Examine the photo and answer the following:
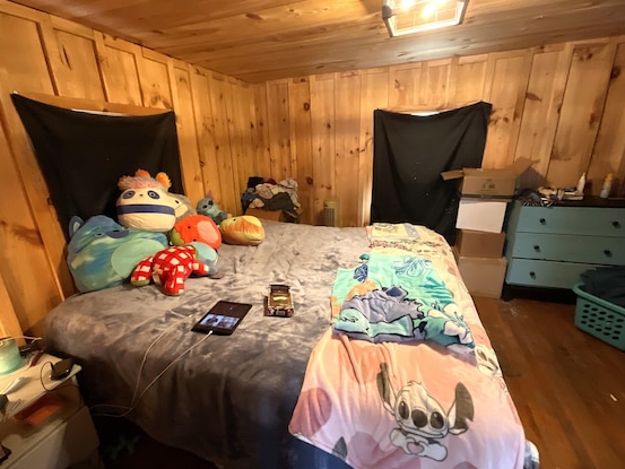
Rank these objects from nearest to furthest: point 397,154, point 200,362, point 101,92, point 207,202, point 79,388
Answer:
point 200,362, point 79,388, point 101,92, point 207,202, point 397,154

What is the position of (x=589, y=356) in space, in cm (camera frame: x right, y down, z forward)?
(174, 77, 201)

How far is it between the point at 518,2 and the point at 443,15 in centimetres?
44

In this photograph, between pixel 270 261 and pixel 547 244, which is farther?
pixel 547 244

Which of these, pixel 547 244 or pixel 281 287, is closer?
pixel 281 287

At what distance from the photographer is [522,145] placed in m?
2.83

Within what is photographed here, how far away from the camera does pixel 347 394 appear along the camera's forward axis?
0.89m

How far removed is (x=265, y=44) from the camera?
205 cm

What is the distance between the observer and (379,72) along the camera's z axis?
9.80 ft

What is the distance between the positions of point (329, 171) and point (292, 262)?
1.86 metres

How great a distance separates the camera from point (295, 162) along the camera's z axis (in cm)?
352

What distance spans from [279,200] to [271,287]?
5.79 ft

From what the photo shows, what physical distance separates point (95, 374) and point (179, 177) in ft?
4.97

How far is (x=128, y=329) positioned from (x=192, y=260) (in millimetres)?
510

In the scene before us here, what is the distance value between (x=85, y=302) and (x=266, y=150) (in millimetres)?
2627

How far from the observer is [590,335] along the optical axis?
2.21 m

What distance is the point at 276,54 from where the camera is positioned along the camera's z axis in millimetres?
2320

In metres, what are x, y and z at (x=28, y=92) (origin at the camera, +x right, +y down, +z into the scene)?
(-1.39, -0.70, 1.37)

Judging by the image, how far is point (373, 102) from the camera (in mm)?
3087

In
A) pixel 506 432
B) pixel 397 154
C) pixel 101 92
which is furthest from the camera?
pixel 397 154

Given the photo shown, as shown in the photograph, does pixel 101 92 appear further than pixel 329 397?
Yes

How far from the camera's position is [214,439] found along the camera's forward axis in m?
1.04

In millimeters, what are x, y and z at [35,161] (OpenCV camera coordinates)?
(-1383, -365, 1402)
